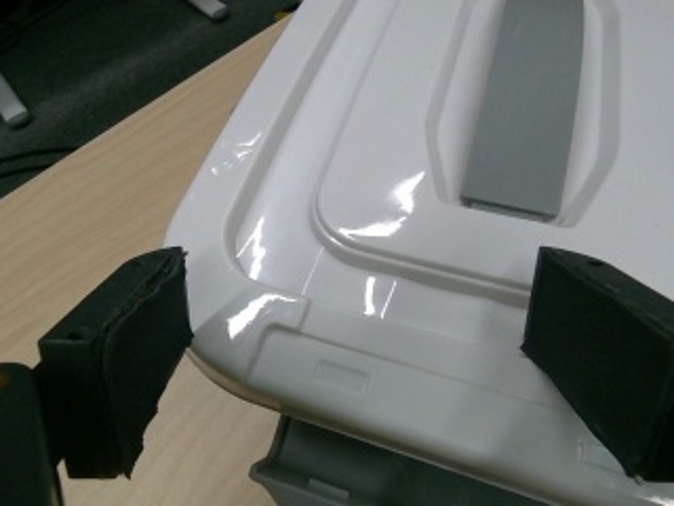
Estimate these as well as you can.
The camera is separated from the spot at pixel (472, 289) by 11.6 cm.
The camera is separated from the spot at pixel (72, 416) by 6.5 cm.
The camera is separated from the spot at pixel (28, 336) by 25.6 cm.
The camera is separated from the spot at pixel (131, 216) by 30.2 cm.
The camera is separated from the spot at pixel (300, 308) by 10.7 cm.
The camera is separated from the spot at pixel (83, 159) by 33.6 cm.
